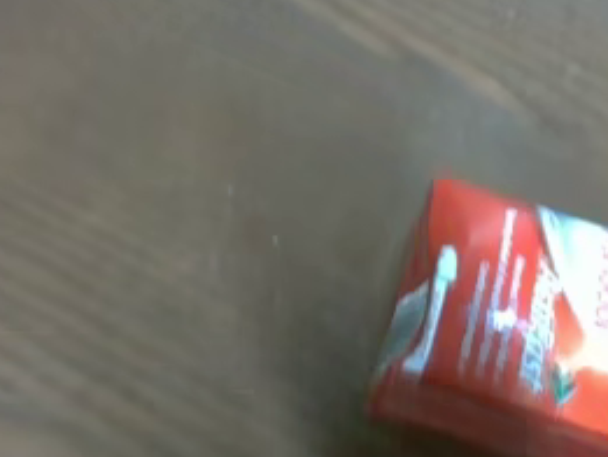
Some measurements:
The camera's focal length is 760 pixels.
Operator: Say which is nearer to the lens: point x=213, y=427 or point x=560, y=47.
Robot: point x=213, y=427
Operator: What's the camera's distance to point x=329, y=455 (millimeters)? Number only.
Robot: 209
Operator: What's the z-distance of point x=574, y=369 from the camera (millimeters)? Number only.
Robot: 194
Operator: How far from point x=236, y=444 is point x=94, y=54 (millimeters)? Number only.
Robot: 152
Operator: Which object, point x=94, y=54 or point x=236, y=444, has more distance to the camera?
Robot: point x=94, y=54
